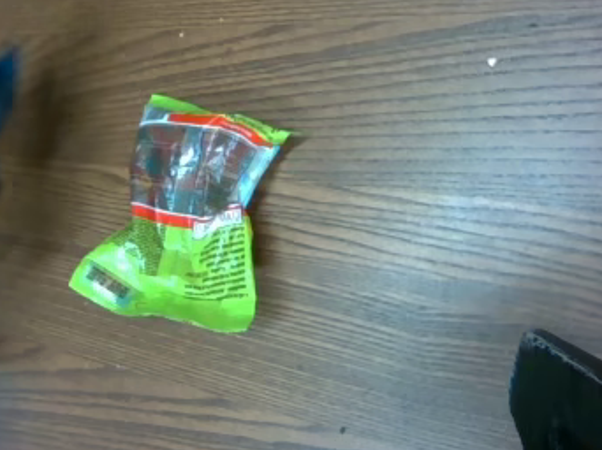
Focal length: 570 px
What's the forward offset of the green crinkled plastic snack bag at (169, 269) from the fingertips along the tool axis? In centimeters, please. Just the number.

25.9

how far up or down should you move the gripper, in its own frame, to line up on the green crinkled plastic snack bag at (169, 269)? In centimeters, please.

17.3 down

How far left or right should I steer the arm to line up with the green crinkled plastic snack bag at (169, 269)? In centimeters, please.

4.6 to the left

